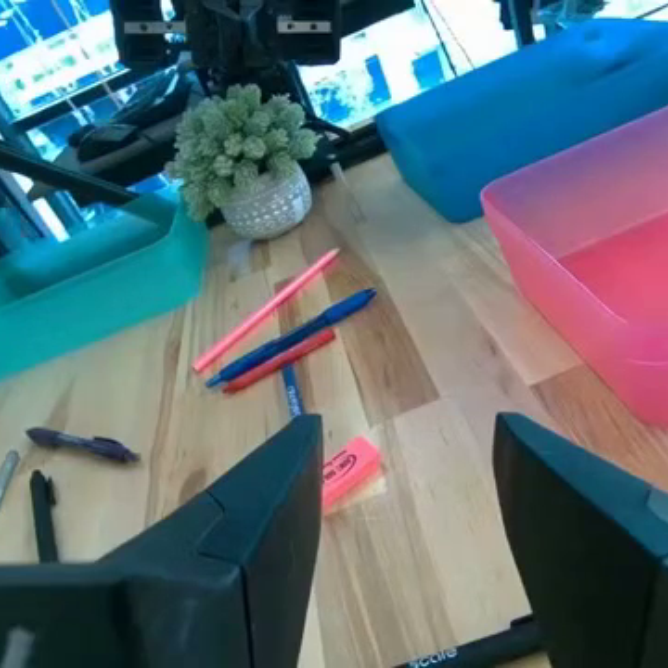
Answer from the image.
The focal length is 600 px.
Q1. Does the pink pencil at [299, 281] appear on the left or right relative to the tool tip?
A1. Looks like left.

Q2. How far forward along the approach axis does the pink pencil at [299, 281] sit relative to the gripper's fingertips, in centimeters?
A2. Close to 40.2 cm.

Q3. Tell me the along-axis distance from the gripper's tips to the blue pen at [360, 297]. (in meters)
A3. 0.334 m ahead.

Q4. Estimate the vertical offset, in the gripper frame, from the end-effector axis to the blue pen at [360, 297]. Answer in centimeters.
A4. Move the gripper 7.5 cm down.

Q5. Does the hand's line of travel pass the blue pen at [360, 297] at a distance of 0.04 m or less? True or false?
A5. false

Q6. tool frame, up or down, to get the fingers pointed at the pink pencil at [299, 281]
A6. It's down in the gripper's frame.

